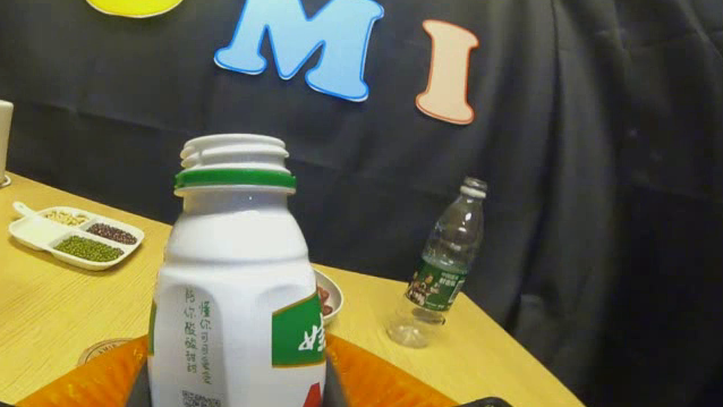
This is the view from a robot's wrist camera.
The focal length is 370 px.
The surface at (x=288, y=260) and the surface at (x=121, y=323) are ten inches apart.
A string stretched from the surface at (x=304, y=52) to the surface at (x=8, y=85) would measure twenty-eight inches.
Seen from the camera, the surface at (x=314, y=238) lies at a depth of thirty-one inches.
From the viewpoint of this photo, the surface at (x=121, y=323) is ten inches away.
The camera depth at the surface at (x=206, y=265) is four inches.
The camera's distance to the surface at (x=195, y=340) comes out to three inches.
